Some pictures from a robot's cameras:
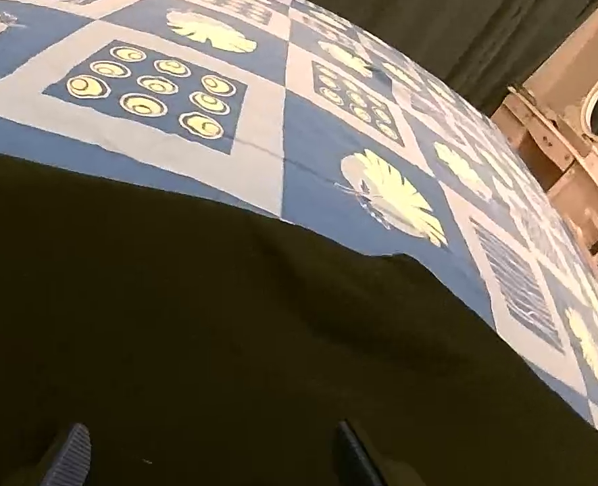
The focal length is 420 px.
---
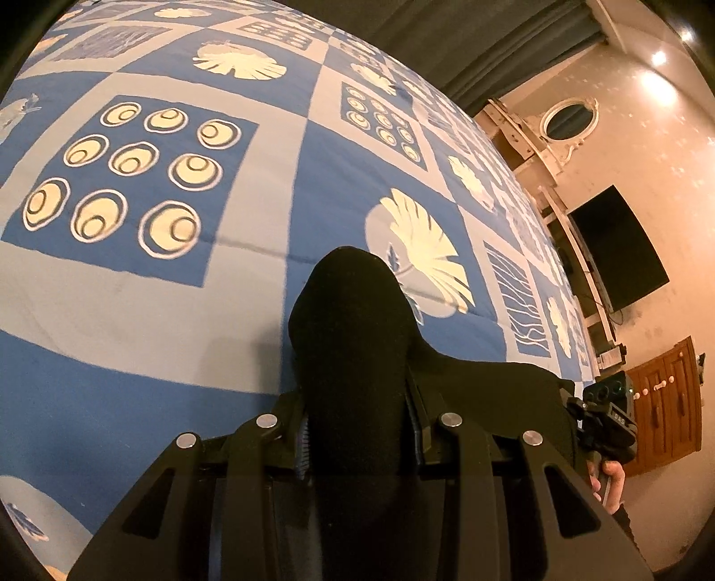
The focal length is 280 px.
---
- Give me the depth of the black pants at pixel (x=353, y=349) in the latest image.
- Somewhere near 86 millimetres.
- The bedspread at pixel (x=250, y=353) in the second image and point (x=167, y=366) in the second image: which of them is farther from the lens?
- It would be the bedspread at pixel (x=250, y=353) in the second image.
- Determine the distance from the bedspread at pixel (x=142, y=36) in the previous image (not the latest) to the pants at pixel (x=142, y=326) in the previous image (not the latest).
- Close to 364 millimetres.
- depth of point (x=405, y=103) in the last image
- The camera is 475 millimetres from point (x=405, y=103) in the last image.
